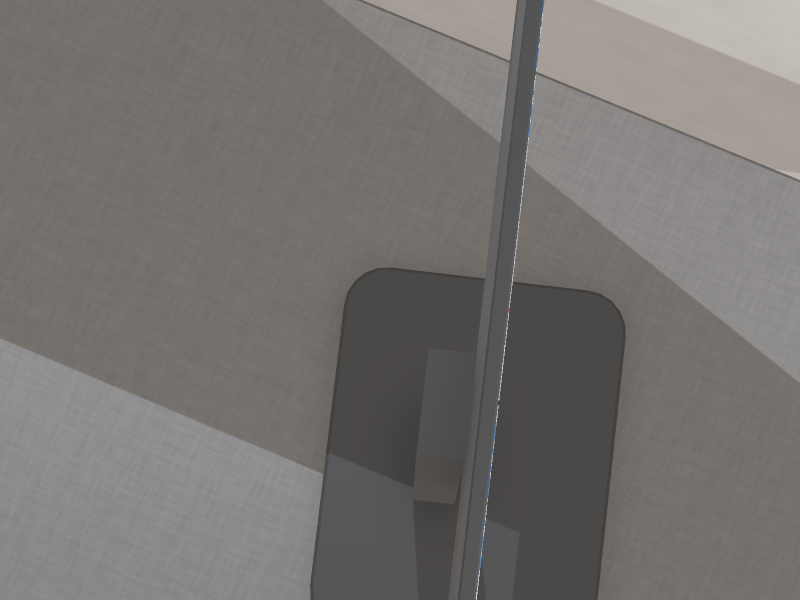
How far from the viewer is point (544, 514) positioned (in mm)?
1882

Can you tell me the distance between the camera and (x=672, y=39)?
2262 millimetres

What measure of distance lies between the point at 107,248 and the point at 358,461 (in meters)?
0.20

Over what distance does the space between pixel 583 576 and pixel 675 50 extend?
0.54m

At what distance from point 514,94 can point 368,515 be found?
0.48 m

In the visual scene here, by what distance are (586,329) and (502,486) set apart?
10.7cm

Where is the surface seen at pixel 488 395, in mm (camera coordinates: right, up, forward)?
(40, -43, 1418)

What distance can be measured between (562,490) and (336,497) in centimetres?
13.4

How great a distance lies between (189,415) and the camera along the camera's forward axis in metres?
1.90

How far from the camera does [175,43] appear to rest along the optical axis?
6.346 ft

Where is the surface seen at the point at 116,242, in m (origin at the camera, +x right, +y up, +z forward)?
(-0.171, 0.035, 1.916)

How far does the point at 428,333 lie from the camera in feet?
6.23

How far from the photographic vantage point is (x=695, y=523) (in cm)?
189.2

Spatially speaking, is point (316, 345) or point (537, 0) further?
point (316, 345)

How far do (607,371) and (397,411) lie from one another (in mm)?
128

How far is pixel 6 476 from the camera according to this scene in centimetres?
189.5

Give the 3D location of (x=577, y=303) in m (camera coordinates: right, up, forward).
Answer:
(0.106, -0.002, 1.901)

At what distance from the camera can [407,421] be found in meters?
1.89

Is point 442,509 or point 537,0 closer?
point 537,0

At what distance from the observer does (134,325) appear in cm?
190.9
